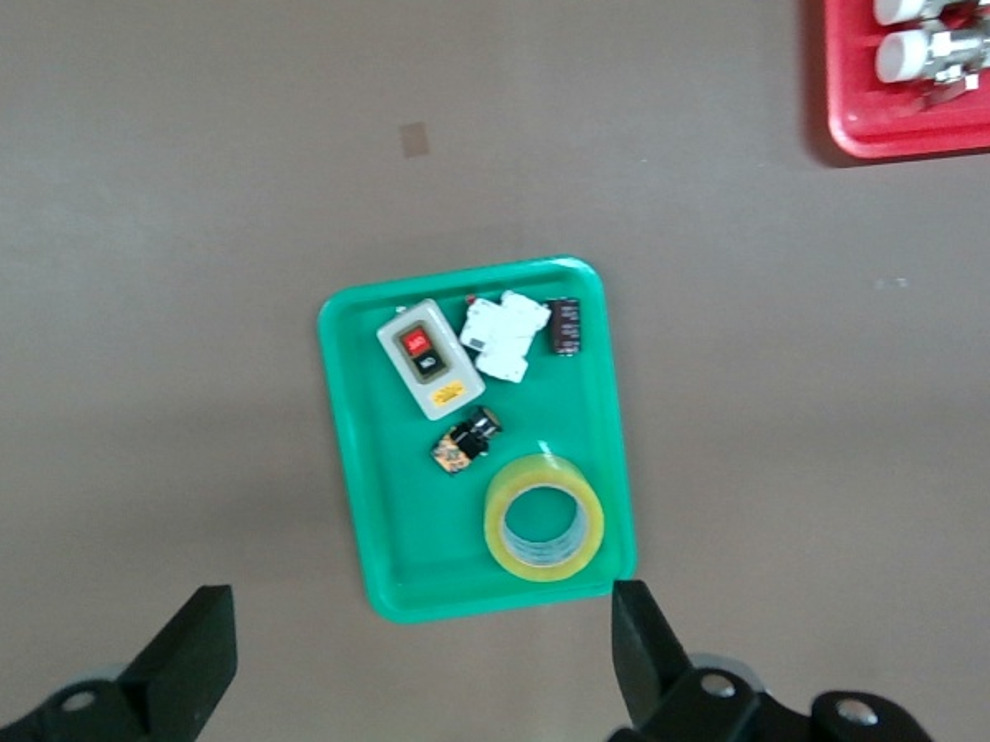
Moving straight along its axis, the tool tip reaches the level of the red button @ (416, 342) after 0.404 meters.
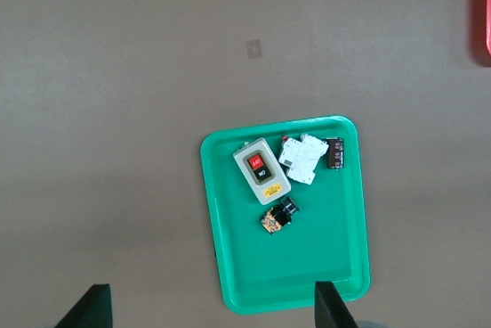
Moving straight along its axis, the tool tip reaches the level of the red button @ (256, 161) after 0.391 meters.
